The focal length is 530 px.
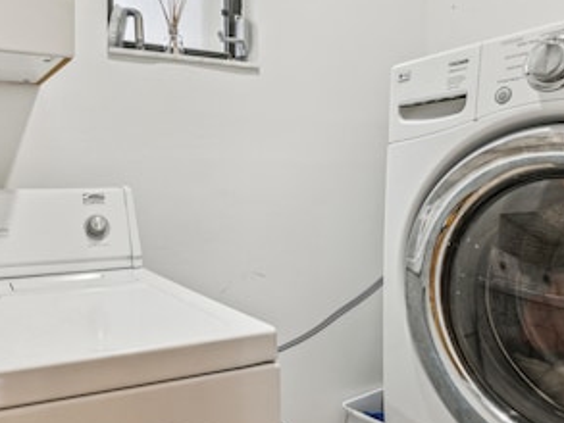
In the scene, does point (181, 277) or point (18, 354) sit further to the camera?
point (181, 277)

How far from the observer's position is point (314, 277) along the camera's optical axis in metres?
1.74

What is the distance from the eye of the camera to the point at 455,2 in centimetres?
195

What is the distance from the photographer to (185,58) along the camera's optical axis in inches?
57.2

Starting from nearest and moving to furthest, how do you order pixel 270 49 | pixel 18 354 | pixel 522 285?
pixel 18 354 → pixel 522 285 → pixel 270 49

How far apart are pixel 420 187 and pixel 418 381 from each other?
389mm

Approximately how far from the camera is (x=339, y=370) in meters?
1.79

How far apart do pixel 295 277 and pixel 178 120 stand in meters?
0.61

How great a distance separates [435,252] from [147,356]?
0.66 meters

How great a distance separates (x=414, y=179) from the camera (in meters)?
1.13

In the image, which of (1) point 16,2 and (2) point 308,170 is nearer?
(1) point 16,2

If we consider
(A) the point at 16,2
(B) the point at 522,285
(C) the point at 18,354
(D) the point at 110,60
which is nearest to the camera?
(C) the point at 18,354

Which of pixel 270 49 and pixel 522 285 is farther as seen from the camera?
pixel 270 49

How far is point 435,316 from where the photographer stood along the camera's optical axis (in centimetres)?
109

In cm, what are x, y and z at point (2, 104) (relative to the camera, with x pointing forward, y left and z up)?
(118, 67, 26)

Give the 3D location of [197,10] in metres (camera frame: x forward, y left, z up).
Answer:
(1.62, 0.27, 0.63)

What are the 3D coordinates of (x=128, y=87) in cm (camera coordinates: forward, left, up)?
(136, 41, 33)

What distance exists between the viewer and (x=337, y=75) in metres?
1.78

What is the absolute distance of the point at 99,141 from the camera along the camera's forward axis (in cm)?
132

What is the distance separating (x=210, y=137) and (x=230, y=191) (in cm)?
17

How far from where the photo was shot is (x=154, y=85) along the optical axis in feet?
4.62

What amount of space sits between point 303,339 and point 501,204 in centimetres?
84

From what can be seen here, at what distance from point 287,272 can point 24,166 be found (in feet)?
2.76
